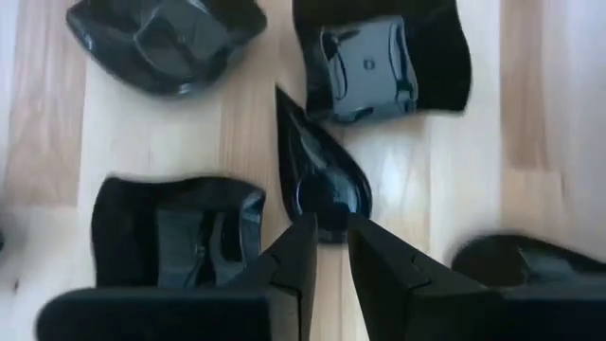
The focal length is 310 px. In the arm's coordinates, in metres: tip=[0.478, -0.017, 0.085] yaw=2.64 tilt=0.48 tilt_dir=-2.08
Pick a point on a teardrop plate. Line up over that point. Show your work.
Teardrop plate: at (322, 180)
Spot straight below the gripper: (320, 217)
Error right in the picture: about 0.001 m
Error up in the picture: about 0.022 m
Picture right, in the arm's axes = (cos(yaw), sin(yaw)) = (cos(2.64), sin(2.64)) = (-0.877, 0.481)
Picture up, in the arm's axes = (-sin(yaw), cos(yaw)) = (-0.481, -0.877)
Move = error right * picture right + error up * picture up = 0.001 * (-0.877, 0.481) + 0.022 * (-0.481, -0.877) = (-0.011, -0.019) m
New position = tip + move = (0.478, -0.017) + (-0.011, -0.019) = (0.467, -0.036) m
Length of the move = sqrt((-0.011)^2 + (-0.019)^2) = 0.022 m
Lined up already (within 0.02 m)? 0.022 >= 0.02, so no
